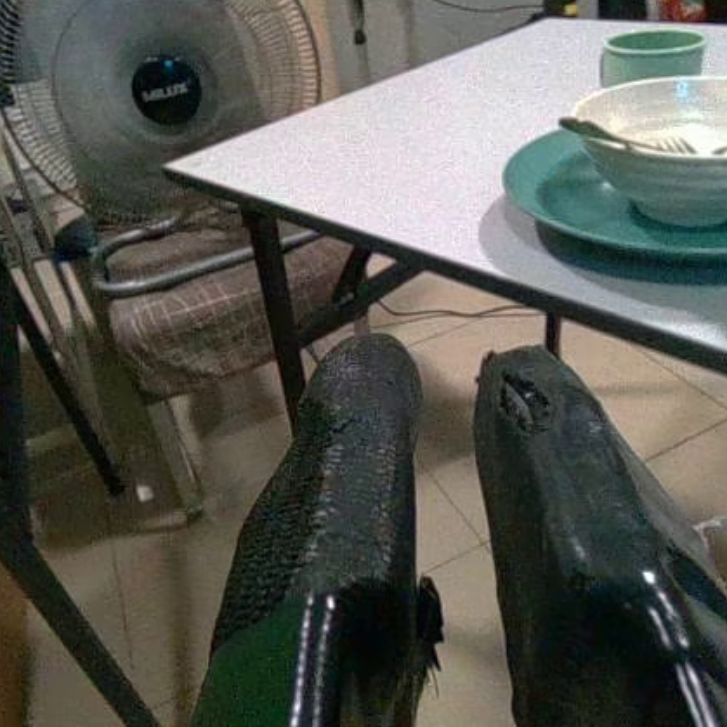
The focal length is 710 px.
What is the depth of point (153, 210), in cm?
109.8
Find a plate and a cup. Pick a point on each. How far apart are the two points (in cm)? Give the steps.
Plate: at (552, 181), depth ≈ 48.9 cm
Cup: at (646, 54), depth ≈ 53.2 cm
Gap in the image plane ≈ 13.2 cm
Depth gap = 53.2 − 48.9 = 4.3 cm
Straight-line distance = √(gap in the image plane² + depth gap²) = √(13.2² + 4.3²) = 13.9 cm
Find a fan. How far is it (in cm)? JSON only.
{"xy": [148, 40], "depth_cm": 95.7}
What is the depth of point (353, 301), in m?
0.856
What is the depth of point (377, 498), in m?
0.065
